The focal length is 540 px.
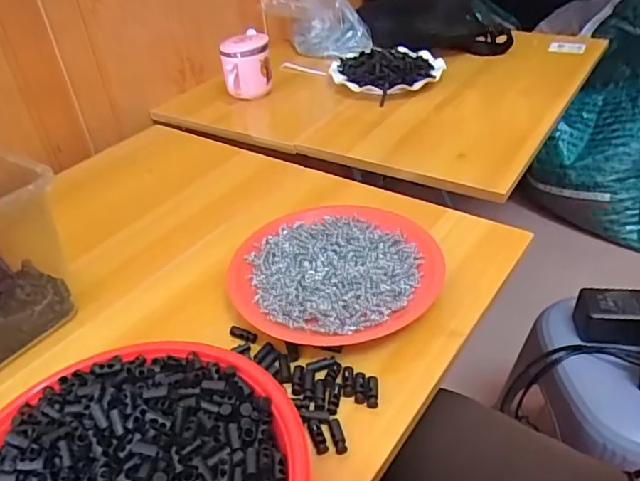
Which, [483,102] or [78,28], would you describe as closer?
[78,28]

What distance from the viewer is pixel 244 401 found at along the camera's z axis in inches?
15.52

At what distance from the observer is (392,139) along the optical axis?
0.870 m

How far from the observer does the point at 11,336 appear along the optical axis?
464 millimetres

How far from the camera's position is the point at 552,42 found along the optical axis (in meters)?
1.013

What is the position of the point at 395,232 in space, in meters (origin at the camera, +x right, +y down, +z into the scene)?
(0.076, -0.008, 0.543)

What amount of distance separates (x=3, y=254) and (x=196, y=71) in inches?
21.12

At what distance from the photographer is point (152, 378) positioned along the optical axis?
0.398 metres

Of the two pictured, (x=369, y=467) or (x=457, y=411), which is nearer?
(x=369, y=467)

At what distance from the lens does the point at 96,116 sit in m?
0.828

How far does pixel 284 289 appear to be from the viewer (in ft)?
1.611

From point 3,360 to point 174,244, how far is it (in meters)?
0.206

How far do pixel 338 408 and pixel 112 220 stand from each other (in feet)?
1.529

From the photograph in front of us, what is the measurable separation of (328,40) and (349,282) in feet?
2.233

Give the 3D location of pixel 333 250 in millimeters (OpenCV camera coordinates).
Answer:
(13, 10, 527)

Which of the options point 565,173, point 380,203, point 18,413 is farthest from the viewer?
point 565,173

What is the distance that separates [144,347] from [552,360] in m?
0.509

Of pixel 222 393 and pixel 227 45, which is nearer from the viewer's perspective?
pixel 222 393

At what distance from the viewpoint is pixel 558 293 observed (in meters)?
1.335

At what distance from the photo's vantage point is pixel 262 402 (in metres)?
0.386

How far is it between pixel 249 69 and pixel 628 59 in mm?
934

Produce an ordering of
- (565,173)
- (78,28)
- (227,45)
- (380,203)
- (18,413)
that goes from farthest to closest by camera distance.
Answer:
(565,173) > (227,45) > (78,28) > (380,203) > (18,413)

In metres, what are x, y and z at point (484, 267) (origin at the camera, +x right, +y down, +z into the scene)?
(0.160, 0.026, 0.524)
